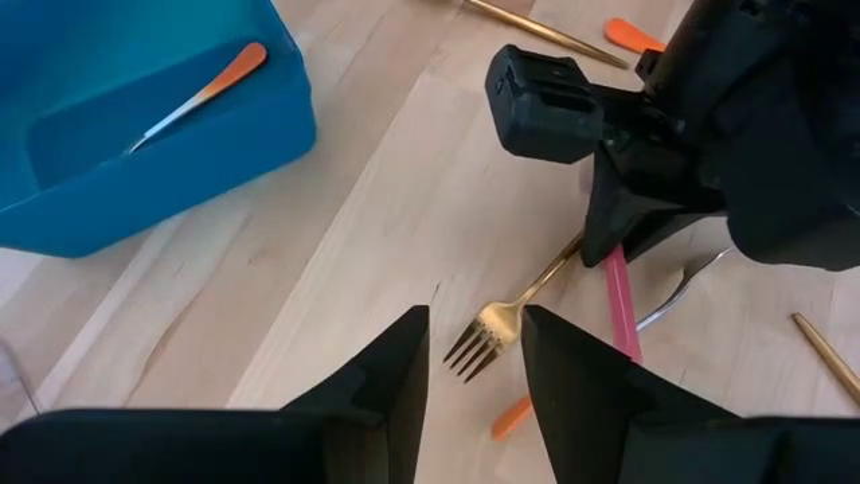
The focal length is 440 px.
Question: how far do the fingers have to go forward to get to the handle located at (618, 303)
Answer: Around 0.104 metres

Question: Could you tell me how far to the left or right the handle located at (618, 303) is from the fingers?
Answer: 0.085 metres to the right

